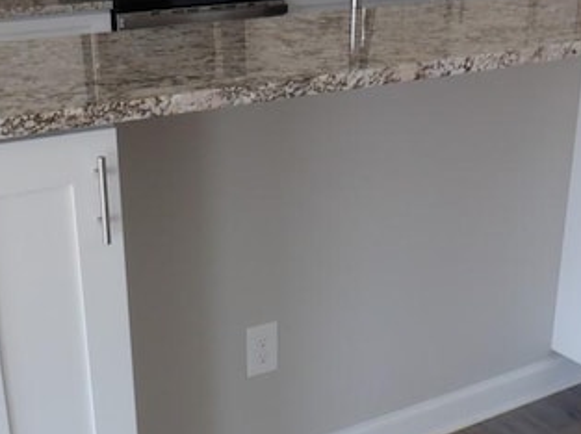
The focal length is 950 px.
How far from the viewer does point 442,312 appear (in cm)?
235

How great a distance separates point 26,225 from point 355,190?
2.96 feet

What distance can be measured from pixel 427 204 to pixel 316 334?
15.7 inches

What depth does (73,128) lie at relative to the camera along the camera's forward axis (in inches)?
51.5

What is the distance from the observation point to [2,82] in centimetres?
144

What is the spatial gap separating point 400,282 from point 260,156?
528 mm

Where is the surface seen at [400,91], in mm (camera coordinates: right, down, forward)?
(234, -265, 2068)

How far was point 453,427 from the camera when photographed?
8.08ft

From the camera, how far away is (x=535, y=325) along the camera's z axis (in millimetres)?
2553

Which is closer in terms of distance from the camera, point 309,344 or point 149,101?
point 149,101

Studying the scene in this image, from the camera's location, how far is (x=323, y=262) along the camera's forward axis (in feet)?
6.83

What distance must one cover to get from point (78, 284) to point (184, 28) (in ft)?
2.35

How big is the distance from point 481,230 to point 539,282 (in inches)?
11.7

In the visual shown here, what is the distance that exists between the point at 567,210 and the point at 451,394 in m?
0.56

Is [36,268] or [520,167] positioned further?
[520,167]

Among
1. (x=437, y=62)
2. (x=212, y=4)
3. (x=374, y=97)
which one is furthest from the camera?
(x=212, y=4)

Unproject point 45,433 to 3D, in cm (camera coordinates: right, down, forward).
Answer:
(-38, 34, 145)

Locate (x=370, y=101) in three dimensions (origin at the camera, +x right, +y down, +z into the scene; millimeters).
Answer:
(168, -242, 2032)

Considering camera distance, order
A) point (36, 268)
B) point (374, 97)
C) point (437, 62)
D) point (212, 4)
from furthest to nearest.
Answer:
1. point (212, 4)
2. point (374, 97)
3. point (437, 62)
4. point (36, 268)

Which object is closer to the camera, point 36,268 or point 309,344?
point 36,268

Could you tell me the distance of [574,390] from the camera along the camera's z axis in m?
2.67

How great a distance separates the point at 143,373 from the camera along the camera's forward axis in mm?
1907

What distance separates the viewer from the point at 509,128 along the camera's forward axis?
2283 millimetres
